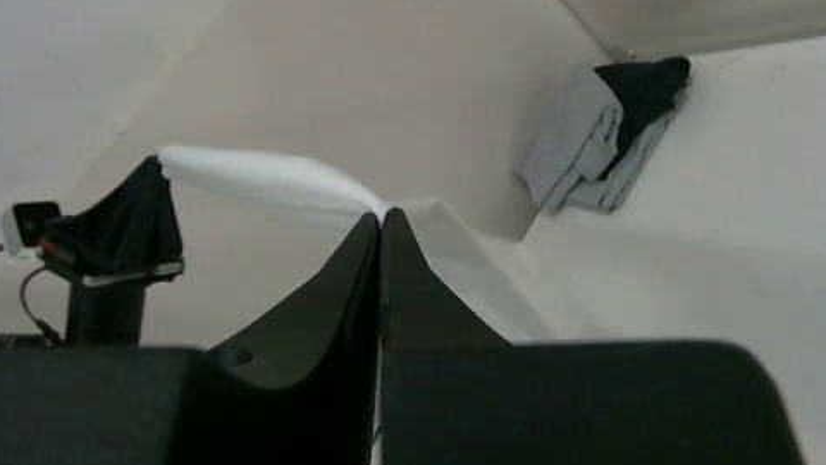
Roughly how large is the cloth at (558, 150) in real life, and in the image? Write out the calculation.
True span ≈ 19.2 cm
Edge pixels: (525, 184), (614, 95)
Span in the image = √((614 - 525)² + (184 - 95)²) = 126 px
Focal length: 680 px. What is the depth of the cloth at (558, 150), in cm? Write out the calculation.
Distance from the camera = focal length × true span / span in the image = 680 × 19.2 / 126 = 103.6 cm
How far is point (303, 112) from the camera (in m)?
0.931
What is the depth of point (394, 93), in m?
1.002
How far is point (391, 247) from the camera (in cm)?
12.2
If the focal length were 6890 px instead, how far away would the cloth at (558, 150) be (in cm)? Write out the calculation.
Distance from the camera = focal length × true span / span in the image = 6890 × 19.2 / 126 = 1049.9 cm
